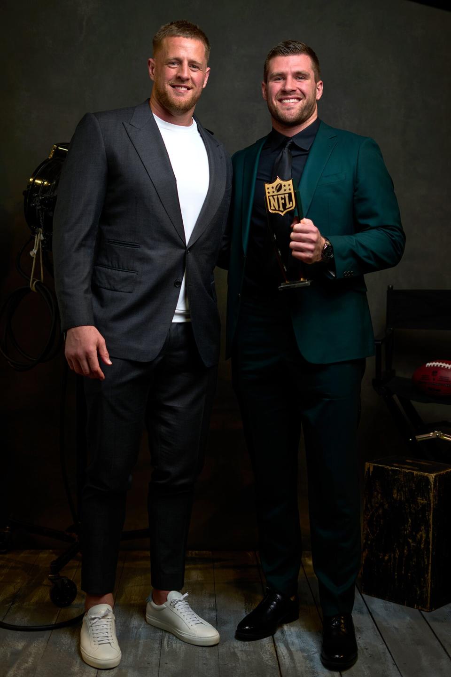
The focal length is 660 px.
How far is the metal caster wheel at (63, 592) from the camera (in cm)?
238.3
